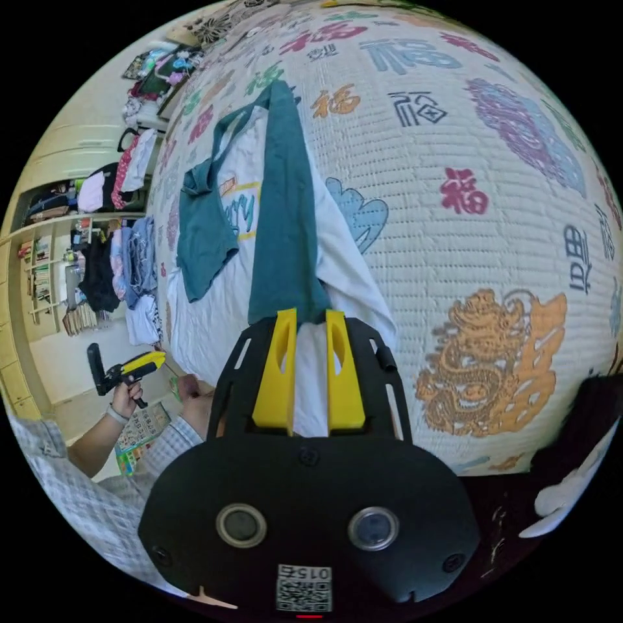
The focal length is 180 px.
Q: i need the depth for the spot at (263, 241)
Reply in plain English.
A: The distance between the lens and the spot at (263, 241) is 8.3 inches.
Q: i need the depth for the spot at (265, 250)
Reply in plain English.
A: The distance between the lens and the spot at (265, 250) is 8.3 inches.
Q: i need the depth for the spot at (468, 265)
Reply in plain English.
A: The distance between the lens and the spot at (468, 265) is 4.9 inches.
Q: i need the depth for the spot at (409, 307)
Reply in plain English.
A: The distance between the lens and the spot at (409, 307) is 6.3 inches.
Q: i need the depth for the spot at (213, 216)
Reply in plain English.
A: The distance between the lens and the spot at (213, 216) is 10.2 inches.
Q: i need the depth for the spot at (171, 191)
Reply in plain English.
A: The distance between the lens and the spot at (171, 191) is 14.7 inches.
